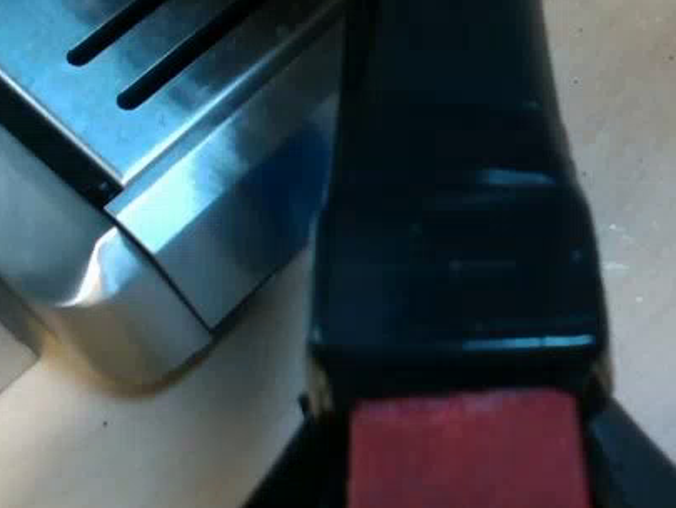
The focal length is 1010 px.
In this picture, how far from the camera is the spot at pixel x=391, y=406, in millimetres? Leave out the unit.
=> 85
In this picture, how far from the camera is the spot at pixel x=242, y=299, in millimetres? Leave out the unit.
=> 262
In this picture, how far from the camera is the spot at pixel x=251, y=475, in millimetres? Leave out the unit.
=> 249
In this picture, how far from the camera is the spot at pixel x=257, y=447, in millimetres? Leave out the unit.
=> 252
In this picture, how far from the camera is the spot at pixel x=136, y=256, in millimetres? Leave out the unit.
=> 215
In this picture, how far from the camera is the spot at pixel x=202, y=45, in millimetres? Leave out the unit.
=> 230
